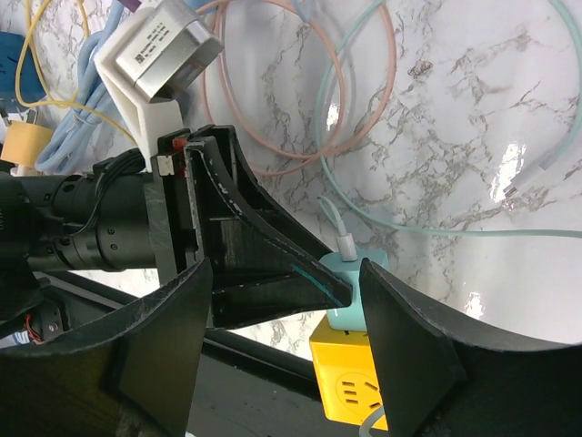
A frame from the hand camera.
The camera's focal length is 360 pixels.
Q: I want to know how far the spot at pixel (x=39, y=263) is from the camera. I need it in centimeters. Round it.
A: I'd estimate 19 centimeters.
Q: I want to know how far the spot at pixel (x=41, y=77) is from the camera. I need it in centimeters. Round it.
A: I'd estimate 35 centimeters.
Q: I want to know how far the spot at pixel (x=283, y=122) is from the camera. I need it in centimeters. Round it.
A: I'd estimate 25 centimeters.
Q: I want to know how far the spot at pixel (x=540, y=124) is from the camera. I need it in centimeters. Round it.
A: I'd estimate 19 centimeters.
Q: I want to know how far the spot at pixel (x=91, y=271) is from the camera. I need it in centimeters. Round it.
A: I'd estimate 41 centimeters.
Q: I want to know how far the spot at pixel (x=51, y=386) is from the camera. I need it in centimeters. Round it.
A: I'd estimate 5 centimeters.
